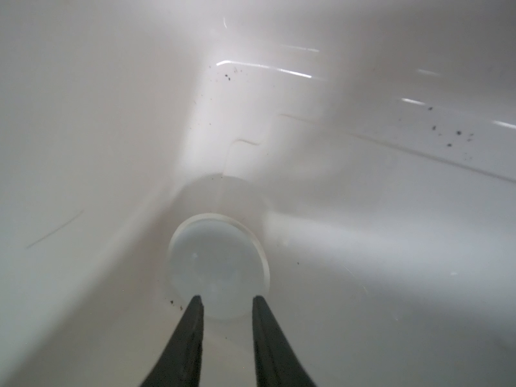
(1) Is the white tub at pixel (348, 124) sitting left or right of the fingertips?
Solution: right
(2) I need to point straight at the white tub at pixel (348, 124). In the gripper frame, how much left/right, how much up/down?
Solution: right 66 mm; up 63 mm
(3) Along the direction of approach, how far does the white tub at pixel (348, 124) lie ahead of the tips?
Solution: about 55 mm
